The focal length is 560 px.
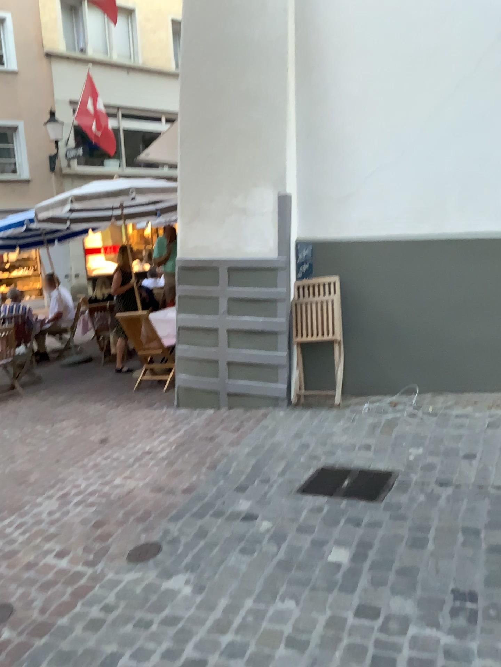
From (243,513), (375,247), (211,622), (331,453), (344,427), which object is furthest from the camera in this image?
(375,247)

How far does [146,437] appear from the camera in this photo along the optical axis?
458 cm

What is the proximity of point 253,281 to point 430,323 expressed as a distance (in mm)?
1458

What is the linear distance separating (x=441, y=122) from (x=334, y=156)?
821mm

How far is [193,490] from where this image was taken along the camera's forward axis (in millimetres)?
3445

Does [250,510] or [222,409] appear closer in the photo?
[250,510]

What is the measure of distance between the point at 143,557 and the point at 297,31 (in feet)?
12.8

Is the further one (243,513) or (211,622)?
(243,513)

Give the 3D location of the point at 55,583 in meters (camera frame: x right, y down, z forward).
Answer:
(-0.93, 1.23, 2.65)

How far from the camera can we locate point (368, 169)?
4.28m

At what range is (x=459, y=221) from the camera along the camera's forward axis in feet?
13.3

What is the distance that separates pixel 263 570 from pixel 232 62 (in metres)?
3.85

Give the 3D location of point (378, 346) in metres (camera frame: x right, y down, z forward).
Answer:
(1.03, 0.16, 4.45)

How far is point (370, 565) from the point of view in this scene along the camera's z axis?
7.81ft

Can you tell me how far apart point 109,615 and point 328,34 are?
13.4ft

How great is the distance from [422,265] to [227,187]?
5.66 ft

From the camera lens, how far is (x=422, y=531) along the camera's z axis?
2574 millimetres

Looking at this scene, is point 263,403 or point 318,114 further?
point 263,403

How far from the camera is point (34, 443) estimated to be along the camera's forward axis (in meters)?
4.91

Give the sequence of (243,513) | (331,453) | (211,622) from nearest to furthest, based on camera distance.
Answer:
(211,622)
(243,513)
(331,453)

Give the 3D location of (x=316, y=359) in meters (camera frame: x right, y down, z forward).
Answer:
(0.55, 0.28, 4.61)

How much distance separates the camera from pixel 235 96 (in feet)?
15.0

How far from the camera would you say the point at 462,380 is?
416 centimetres
